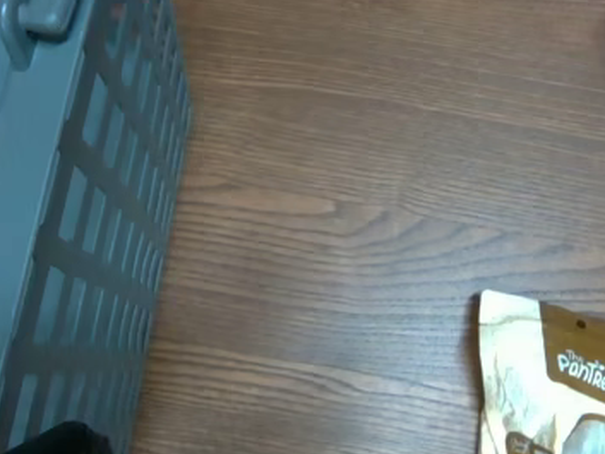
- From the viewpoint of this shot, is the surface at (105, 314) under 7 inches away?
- No
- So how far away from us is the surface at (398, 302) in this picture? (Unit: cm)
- Estimated at 40.1 centimeters.
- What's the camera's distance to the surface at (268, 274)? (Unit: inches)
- Around 16.1 inches.
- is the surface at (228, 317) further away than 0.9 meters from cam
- No
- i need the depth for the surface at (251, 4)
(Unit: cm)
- Close to 46.6 centimeters.
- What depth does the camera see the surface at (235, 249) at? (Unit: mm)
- Roughly 414 millimeters.
